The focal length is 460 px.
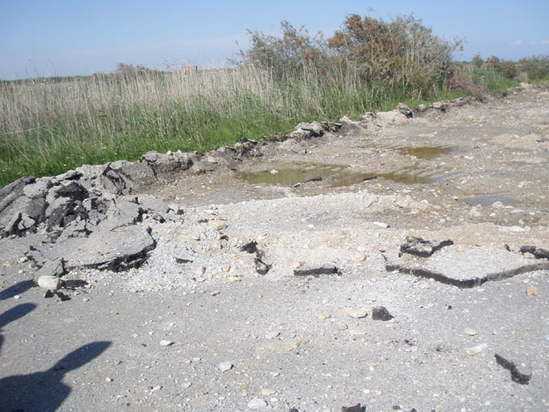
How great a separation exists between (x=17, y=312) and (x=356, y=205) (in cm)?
340

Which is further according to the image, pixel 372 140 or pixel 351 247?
pixel 372 140

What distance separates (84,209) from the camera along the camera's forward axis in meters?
4.88

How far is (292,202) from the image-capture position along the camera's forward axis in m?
5.30

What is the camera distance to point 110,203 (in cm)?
492

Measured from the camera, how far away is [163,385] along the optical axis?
2.52m

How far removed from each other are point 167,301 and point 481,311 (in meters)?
2.20

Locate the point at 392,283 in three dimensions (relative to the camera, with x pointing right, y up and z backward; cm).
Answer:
(88, -58, -347)

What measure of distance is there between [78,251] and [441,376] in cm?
316

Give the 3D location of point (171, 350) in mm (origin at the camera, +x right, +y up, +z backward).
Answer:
(-636, -890, -2848)

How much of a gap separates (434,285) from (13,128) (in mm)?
8004

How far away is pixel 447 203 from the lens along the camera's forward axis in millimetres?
5348

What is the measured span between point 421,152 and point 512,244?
15.9 feet

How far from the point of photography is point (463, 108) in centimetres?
1405

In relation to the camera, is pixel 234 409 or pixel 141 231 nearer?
pixel 234 409

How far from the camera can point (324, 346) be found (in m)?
2.79

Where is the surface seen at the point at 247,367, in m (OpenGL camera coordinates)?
(-0.16, -0.92, -2.64)

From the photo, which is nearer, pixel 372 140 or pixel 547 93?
pixel 372 140

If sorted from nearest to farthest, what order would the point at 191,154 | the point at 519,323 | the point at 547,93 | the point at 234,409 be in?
the point at 234,409 < the point at 519,323 < the point at 191,154 < the point at 547,93

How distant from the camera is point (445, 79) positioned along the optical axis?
1597 centimetres

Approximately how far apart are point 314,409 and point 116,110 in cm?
833

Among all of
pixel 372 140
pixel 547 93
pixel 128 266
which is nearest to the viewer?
pixel 128 266

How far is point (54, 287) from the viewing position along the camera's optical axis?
370 centimetres
